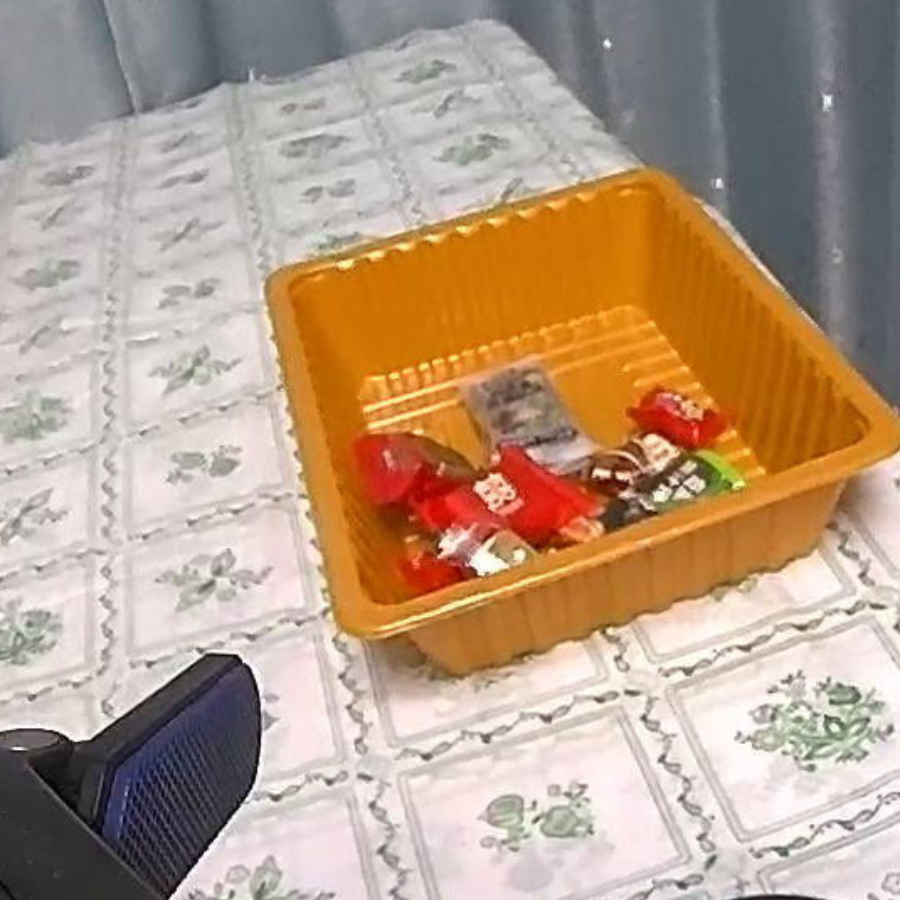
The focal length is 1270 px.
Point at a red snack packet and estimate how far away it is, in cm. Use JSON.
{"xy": [663, 412], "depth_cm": 56.3}
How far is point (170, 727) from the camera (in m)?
0.107
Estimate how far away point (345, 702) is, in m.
0.469
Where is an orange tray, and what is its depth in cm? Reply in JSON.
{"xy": [616, 283], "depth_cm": 66.6}
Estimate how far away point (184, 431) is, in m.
0.632
